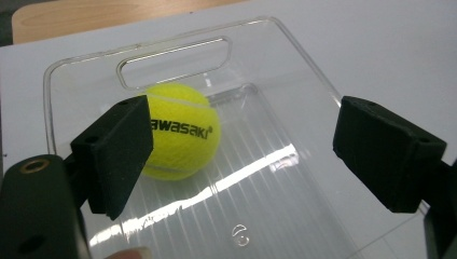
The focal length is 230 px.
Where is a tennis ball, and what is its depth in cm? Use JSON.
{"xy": [184, 118], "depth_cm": 13.7}
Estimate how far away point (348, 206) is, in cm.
18.6
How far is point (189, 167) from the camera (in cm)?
14.9
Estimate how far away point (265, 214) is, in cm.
17.7
